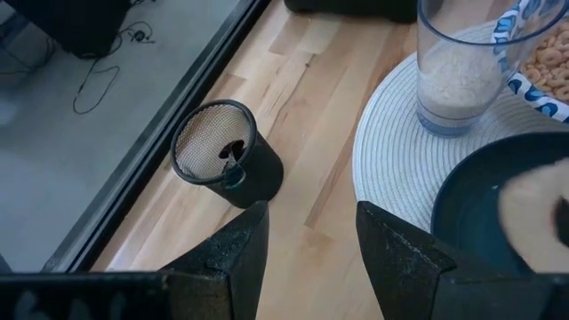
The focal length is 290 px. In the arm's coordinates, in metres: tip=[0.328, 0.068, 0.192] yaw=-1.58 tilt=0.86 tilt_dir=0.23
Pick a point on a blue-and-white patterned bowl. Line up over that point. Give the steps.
Blue-and-white patterned bowl: pixel (552, 107)
Going straight down, the gripper lands at: (353, 272)
Error right in the image ≈ 0.187 m
Error up in the image ≈ 0.122 m
Image right, in the arm's axes = (cos(yaw), sin(yaw)) = (cos(-1.58), sin(-1.58)) = (-0.009, -1.000)
Image up, in the arm's axes = (-sin(yaw), cos(yaw)) = (1.000, -0.009)
Move = error right × image right + error up × image up = 0.187 × (-0.009, -1.000) + 0.122 × (1.000, -0.009) = (0.120, -0.188) m
Target = tip + move = (0.328, 0.068) + (0.120, -0.188) = (0.448, -0.120) m
Length of the move = √(0.120² + (-0.188)²) = 0.223 m
Lined up to begin with (within 0.02 m)? 0.223 ≥ 0.02, so no
